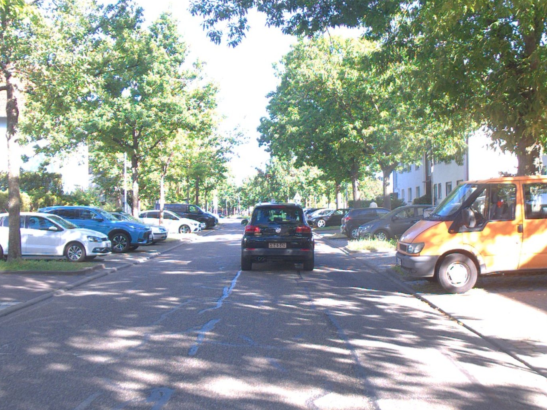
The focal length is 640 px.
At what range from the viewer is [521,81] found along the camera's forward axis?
14.1m

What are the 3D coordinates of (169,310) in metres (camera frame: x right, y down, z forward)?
(-1.60, 1.55, 10.03)

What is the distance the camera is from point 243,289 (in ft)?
40.3

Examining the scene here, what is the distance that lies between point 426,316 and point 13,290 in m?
8.24

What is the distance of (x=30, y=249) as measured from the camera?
19.7 m

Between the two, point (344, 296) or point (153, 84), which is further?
point (153, 84)

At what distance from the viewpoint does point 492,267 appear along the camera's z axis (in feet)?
38.1

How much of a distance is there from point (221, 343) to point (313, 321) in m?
1.82

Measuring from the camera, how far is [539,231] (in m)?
11.5

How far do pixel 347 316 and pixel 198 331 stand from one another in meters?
2.19

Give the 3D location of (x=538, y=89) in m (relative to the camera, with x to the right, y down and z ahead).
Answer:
(6.00, -2.50, 14.40)

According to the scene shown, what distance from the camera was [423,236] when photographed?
38.7ft

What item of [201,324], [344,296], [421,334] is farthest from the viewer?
[344,296]

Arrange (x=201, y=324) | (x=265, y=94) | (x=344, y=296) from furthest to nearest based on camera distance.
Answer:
(x=265, y=94)
(x=344, y=296)
(x=201, y=324)

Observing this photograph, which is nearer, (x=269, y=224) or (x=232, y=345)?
(x=232, y=345)

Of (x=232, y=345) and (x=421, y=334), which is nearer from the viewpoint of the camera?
(x=232, y=345)

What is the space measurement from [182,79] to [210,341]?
2589 centimetres

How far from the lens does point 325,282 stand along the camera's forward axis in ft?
44.1

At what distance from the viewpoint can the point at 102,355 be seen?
22.9 ft

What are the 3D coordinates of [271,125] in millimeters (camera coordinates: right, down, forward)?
(-178, -5754, 49196)

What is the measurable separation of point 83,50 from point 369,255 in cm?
1084

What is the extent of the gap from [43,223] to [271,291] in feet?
38.3

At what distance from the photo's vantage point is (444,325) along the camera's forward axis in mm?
8584
